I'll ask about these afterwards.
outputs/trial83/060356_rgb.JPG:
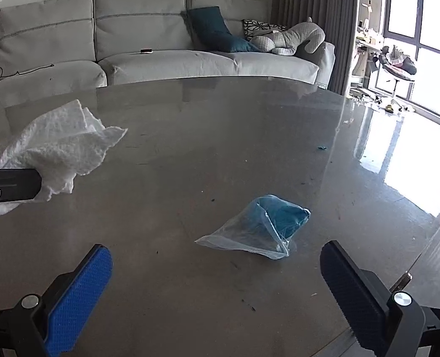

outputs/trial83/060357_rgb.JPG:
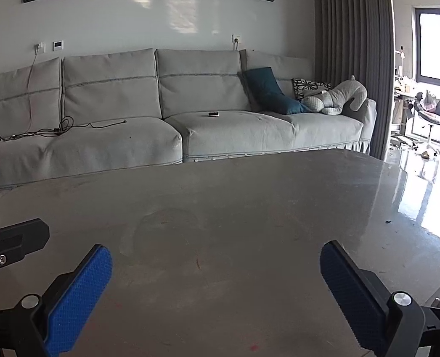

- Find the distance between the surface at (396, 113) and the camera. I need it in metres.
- 2.95 metres
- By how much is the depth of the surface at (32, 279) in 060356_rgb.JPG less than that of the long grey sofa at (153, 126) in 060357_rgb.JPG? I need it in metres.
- 1.20 metres
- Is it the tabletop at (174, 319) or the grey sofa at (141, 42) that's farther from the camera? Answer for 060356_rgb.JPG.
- the grey sofa
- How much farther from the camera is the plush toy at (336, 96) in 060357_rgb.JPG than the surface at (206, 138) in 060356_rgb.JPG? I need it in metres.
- 1.53 metres
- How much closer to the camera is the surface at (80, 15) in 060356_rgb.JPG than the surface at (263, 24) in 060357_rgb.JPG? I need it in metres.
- 0.86 metres
